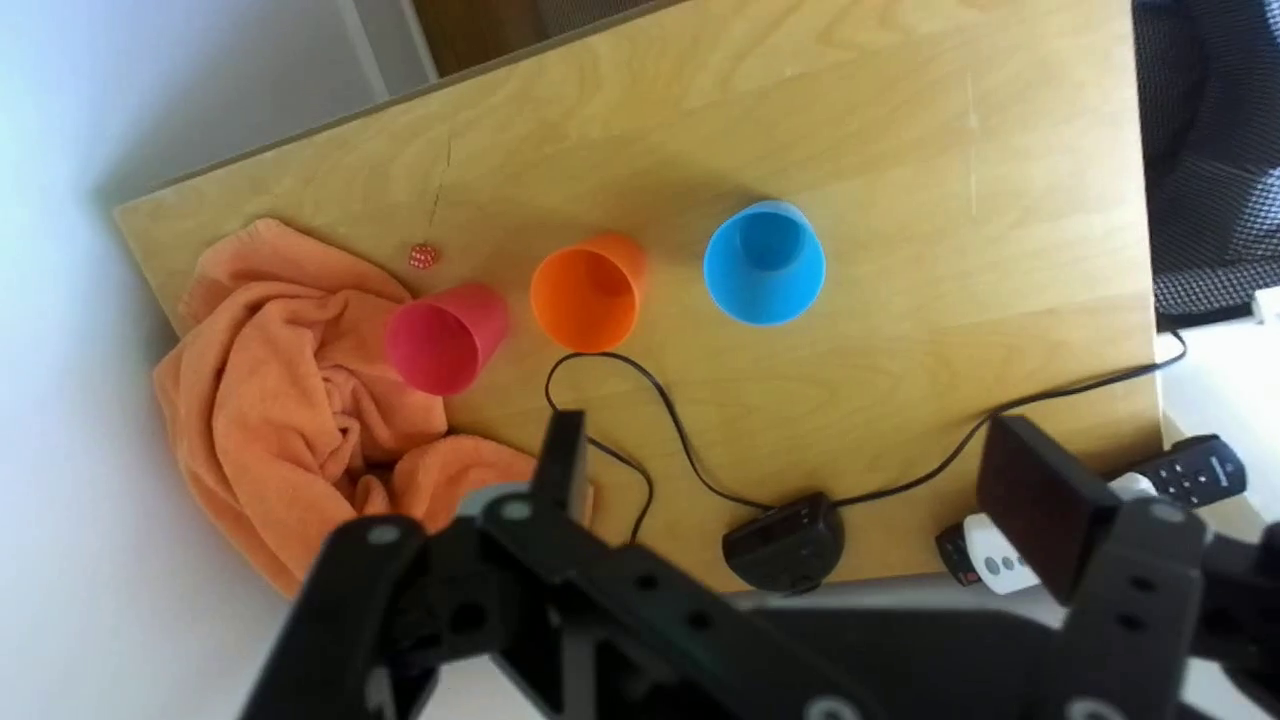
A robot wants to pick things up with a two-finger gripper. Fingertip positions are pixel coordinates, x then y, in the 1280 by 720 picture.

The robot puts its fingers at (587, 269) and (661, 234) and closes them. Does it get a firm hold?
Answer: Yes

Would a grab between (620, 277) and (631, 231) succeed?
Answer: Yes

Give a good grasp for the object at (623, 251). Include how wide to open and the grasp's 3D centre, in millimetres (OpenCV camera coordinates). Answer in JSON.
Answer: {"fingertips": [[611, 268], [640, 240]], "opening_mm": 31, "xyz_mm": [-14, -76, 516]}

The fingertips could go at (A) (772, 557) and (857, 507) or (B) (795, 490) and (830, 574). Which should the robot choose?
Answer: B

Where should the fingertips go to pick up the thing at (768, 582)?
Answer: [[792, 487], [846, 561]]

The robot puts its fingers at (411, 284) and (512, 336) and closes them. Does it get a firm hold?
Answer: Yes

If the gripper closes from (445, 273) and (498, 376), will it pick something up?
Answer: Yes

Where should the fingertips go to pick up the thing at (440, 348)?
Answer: [[411, 290], [489, 379]]

